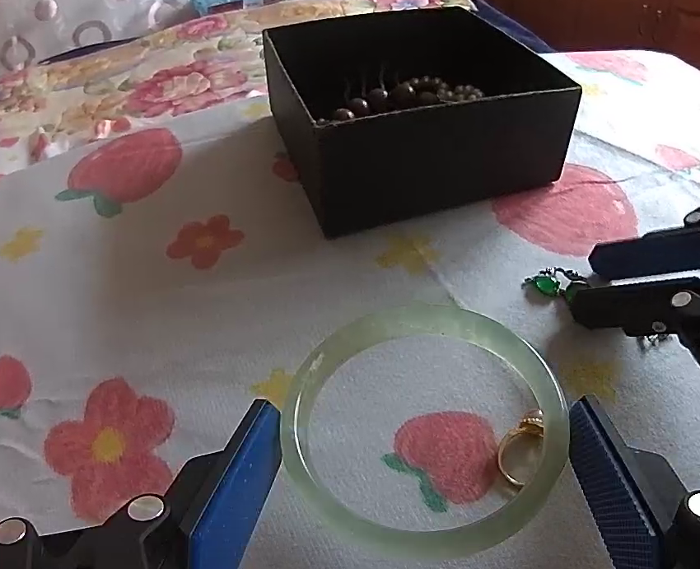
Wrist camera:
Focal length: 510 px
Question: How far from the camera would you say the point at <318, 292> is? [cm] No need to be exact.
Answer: Roughly 20 cm from the viewpoint.

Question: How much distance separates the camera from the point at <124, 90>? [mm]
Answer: Its depth is about 1004 mm.

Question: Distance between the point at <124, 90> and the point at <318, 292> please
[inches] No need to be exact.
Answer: ~41 in

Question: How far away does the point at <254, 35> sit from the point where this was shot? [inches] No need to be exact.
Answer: 45 in from the camera.

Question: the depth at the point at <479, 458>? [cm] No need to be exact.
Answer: It's about 15 cm away.

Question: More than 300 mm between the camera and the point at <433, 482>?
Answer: no

